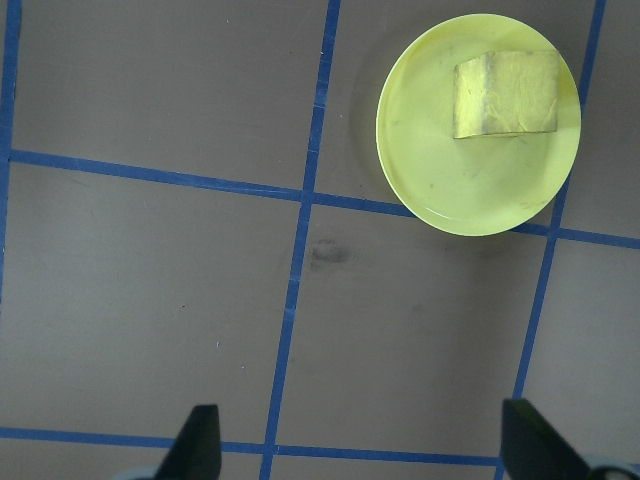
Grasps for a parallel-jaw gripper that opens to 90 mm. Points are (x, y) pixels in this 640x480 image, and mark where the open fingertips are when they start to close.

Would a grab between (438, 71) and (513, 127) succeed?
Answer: No

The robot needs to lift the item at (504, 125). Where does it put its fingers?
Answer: [[502, 150], [507, 42]]

